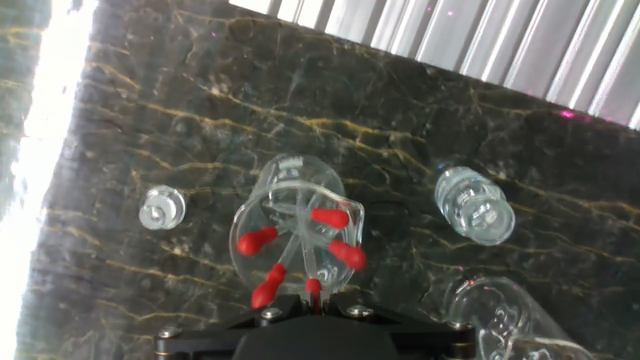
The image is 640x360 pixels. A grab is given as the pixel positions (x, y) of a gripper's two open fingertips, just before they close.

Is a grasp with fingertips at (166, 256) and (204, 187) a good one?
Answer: No

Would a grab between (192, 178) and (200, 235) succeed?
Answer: No

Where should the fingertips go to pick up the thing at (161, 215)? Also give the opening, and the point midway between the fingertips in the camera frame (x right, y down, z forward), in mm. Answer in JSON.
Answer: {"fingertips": [[152, 235], [168, 182]], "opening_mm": 51, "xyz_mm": [-142, 29, 395]}

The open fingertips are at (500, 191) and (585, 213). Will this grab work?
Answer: No

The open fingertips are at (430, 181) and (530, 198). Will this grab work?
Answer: No

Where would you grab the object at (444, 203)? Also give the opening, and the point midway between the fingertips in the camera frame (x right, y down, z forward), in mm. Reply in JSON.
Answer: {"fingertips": [[433, 198], [518, 225]], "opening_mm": 71, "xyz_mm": [120, 29, 356]}

